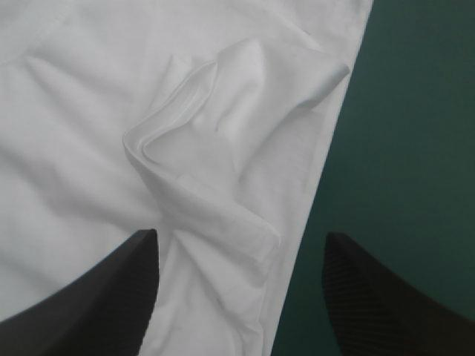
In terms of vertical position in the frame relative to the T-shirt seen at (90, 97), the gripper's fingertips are further down.
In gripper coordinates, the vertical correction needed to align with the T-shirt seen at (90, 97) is 2.6 centimetres up.
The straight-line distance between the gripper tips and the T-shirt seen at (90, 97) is 17.7 centimetres.
